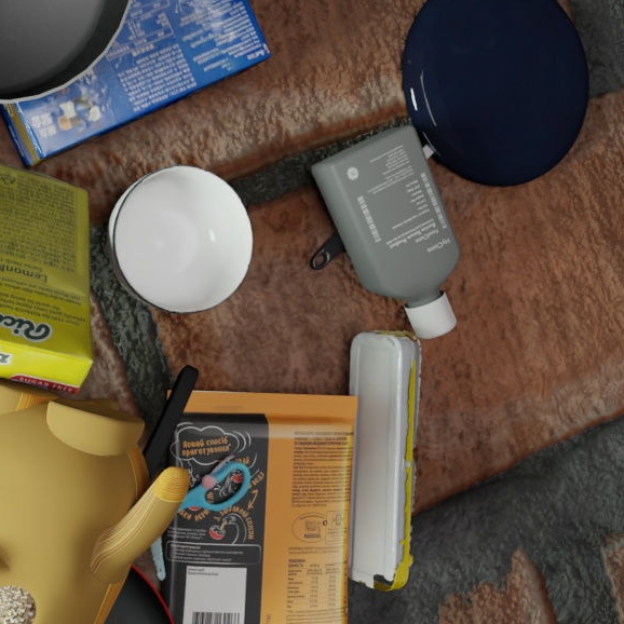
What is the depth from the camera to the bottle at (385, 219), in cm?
83.7
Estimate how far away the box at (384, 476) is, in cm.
82.5
